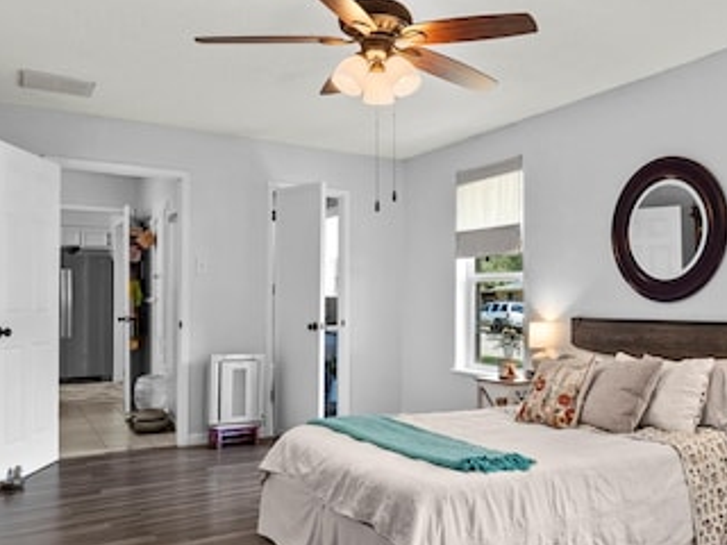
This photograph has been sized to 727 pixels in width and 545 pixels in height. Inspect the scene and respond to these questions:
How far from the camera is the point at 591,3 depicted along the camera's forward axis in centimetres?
335

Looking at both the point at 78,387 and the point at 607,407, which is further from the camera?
the point at 78,387

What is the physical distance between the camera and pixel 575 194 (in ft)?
16.0

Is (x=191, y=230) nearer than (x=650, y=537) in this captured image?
No

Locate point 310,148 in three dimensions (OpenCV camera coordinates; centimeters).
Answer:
(-44, -110, 682)

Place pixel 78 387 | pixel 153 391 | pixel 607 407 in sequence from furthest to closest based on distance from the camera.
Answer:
pixel 78 387, pixel 153 391, pixel 607 407

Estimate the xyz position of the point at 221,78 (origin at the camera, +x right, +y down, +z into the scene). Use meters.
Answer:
(-0.85, -1.20, 4.87)

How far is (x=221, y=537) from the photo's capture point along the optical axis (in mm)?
3713

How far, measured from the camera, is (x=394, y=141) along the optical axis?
6.40 meters

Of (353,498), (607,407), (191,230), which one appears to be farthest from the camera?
(191,230)

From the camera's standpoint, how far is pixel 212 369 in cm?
622

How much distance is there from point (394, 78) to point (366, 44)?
18cm

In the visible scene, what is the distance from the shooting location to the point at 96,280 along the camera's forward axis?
11121 mm

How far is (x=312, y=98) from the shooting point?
5234mm

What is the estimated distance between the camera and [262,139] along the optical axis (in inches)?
260

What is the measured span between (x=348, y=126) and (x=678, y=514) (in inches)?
160

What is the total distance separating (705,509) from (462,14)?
2605mm

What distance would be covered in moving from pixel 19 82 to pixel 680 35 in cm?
409

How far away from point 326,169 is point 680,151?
3573mm

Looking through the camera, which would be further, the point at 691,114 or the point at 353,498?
the point at 691,114

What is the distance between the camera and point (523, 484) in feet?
8.44

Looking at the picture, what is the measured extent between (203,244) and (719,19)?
174 inches

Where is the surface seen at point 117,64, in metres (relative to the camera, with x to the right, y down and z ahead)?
(-1.41, -1.20, 4.70)
